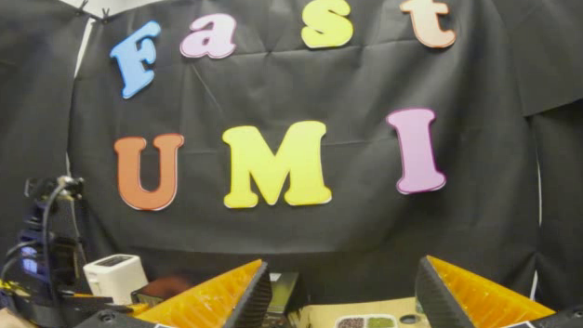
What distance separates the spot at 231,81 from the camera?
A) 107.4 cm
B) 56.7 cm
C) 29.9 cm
A) 107.4 cm
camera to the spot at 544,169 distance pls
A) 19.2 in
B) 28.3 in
B) 28.3 in
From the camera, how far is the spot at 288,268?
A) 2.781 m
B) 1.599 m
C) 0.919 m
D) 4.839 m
C) 0.919 m
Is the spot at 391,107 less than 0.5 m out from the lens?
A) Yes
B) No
B) No
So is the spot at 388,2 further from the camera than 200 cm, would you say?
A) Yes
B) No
B) No
